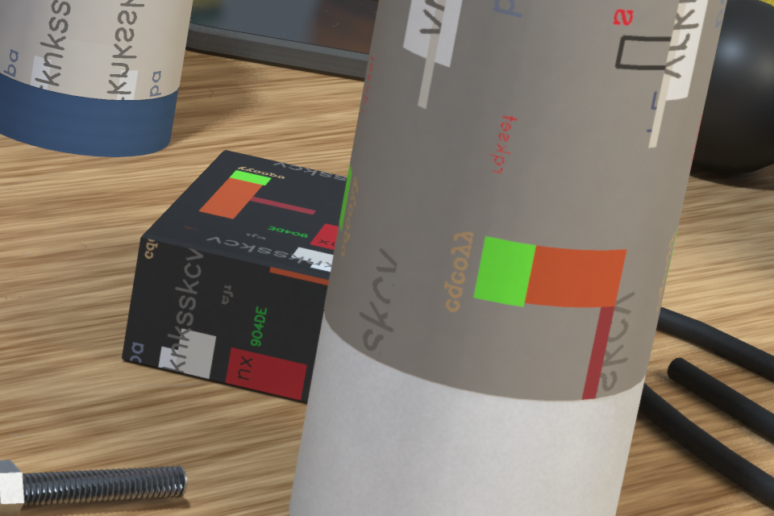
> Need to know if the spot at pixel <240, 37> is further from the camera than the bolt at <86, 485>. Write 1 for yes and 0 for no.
1
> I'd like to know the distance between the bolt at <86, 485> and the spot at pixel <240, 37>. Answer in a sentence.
The distance from the bolt at <86, 485> to the spot at pixel <240, 37> is 13.1 inches.
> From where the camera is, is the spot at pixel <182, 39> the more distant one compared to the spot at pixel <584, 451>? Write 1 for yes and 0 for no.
1
